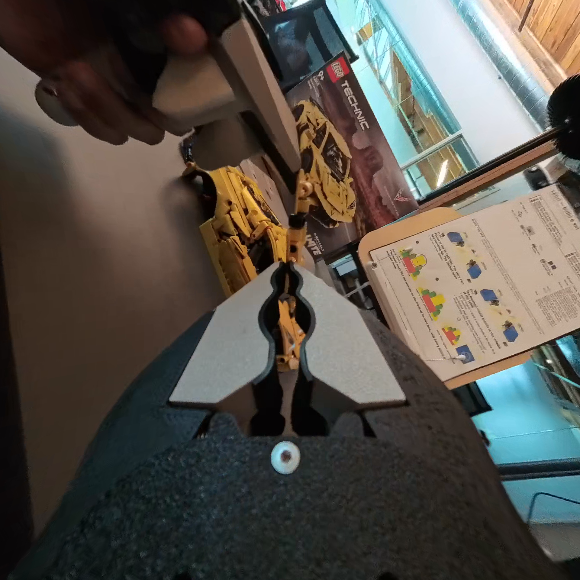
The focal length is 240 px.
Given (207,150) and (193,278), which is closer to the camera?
(207,150)

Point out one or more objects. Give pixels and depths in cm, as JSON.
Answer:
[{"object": "instruction board", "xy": [486, 282], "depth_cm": 48.5}, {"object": "lego box", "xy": [354, 141], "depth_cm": 53.8}, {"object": "small yellow lego sub-assembly", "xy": [290, 329], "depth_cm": 25.9}]

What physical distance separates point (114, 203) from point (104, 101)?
0.072 metres

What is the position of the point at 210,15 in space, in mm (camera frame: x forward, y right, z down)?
(107, -35, -120)

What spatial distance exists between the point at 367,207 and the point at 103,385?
21.64 inches

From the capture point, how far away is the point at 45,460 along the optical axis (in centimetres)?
10.8

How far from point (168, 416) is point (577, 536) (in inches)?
198.31

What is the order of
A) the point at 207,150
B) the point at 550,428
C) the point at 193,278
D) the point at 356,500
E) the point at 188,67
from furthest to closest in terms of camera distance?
1. the point at 550,428
2. the point at 193,278
3. the point at 207,150
4. the point at 188,67
5. the point at 356,500

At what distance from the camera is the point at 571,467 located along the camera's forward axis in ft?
1.626

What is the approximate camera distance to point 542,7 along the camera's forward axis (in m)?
2.818

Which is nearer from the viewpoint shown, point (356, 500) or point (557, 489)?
point (356, 500)

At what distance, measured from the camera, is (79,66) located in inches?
5.19

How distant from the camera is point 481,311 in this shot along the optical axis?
474mm

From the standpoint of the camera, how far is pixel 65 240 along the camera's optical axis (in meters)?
0.152

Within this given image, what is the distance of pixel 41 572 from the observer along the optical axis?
0.039 meters

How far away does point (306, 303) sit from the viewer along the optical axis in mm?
101

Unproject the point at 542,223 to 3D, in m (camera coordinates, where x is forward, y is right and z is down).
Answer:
(0.512, 0.531, -0.139)

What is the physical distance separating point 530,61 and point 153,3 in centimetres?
399.8
